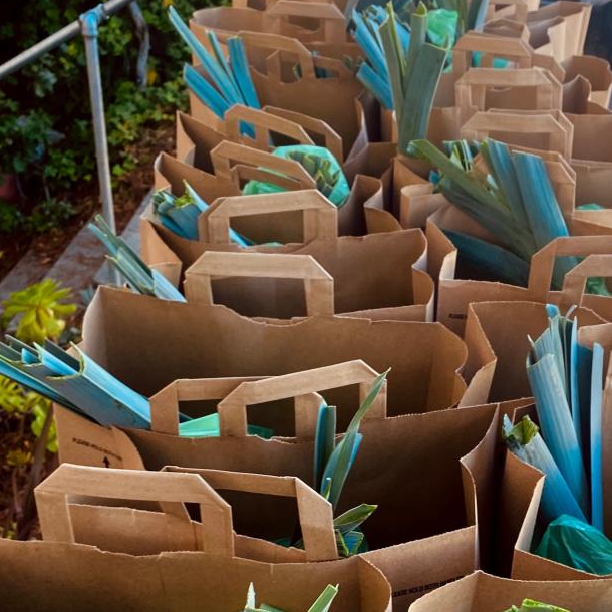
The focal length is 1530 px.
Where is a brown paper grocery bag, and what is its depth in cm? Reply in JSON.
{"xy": [273, 475], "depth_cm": 105.9}
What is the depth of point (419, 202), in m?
1.402
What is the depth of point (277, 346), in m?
1.216
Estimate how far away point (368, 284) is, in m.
1.357
